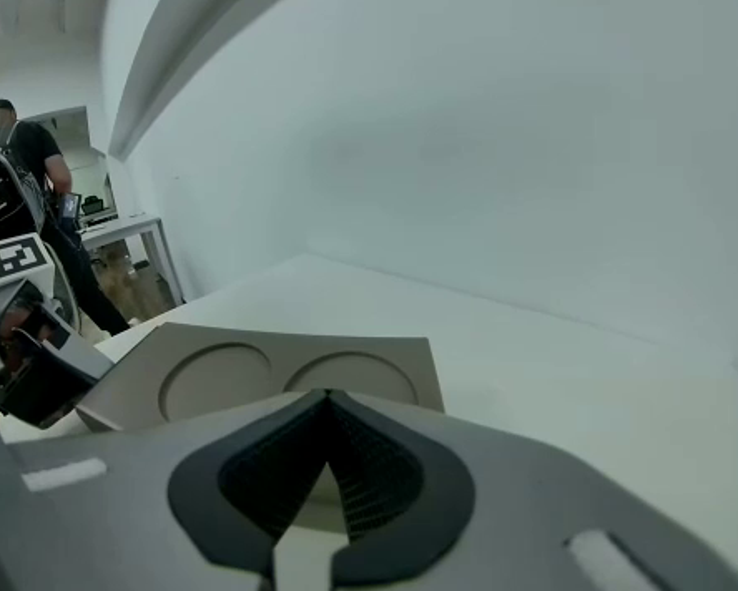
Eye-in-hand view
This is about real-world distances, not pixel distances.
d(the point at (118,219), the point at (507,67)) - 2674 mm
viewer distance to the point at (105,263) - 2405 mm
excess range of the point at (507,67) relative to the point at (396,351) - 43 mm
depth of the point at (391,347) - 179 mm
